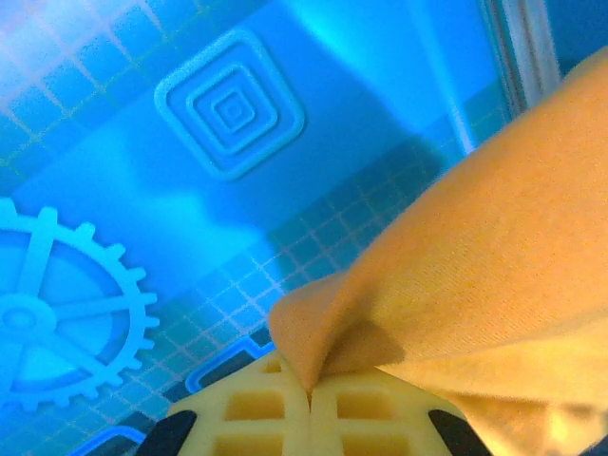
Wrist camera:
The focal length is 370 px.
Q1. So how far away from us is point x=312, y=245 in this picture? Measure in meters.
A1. 0.451 meters.

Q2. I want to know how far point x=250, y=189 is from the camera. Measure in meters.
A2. 0.400 meters.

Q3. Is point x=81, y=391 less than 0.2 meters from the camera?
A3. Nope.

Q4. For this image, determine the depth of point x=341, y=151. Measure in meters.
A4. 0.403 meters.

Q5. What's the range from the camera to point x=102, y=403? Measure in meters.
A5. 0.487 meters.

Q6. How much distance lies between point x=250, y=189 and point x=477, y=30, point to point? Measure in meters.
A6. 0.283 meters.

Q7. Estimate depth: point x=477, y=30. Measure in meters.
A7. 0.373 meters.

